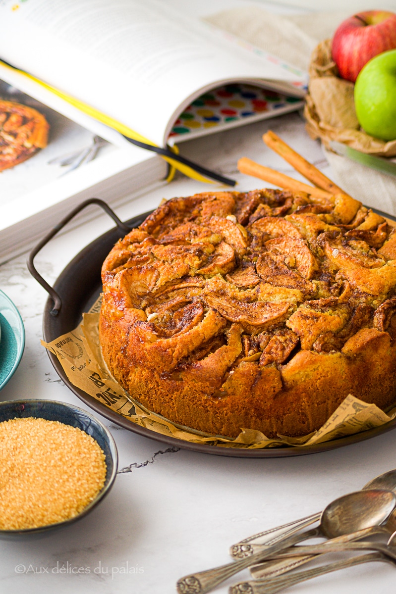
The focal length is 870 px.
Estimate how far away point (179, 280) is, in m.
0.593
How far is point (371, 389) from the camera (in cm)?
55.6
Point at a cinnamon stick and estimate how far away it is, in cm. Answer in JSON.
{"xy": [280, 179], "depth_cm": 72.7}
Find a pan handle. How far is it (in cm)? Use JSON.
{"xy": [54, 232], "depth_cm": 65.5}
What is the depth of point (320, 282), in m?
0.581
